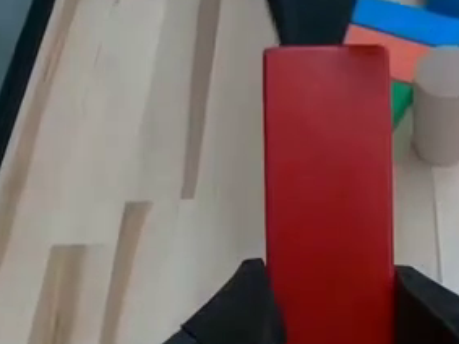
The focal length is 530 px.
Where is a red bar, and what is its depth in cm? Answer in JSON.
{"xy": [326, 81], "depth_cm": 10.0}
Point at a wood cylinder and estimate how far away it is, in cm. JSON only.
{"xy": [448, 68], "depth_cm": 23.7}
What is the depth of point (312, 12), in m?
0.123
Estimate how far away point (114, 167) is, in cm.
32.9
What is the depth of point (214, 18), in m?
0.371
